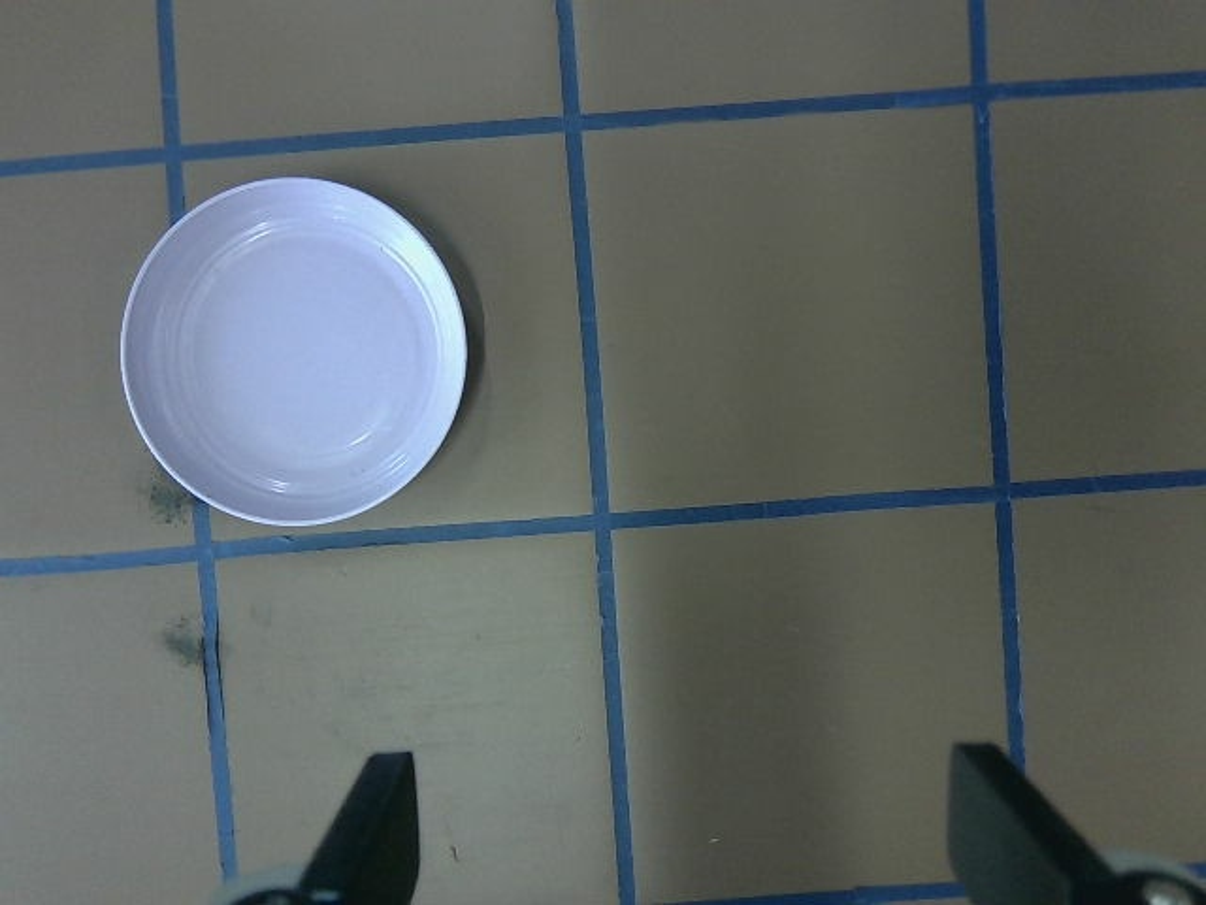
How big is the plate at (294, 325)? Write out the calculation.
Physical size: about 19.9 cm
Opposite edges: (293, 178), (293, 525)
Size in the image = 525 - 178 = 347 px
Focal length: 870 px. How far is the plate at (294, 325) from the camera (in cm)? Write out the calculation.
Distance = focal length * physical size / size in the image = 870 * 19.9 / 347 = 49.9 cm
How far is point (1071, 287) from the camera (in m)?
0.519
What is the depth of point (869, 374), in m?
0.521
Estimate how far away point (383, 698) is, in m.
0.525
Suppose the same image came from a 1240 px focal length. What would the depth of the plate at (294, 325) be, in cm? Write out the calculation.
Distance = focal length * physical size / size in the image = 1240 * 19.9 / 347 = 71.1 cm
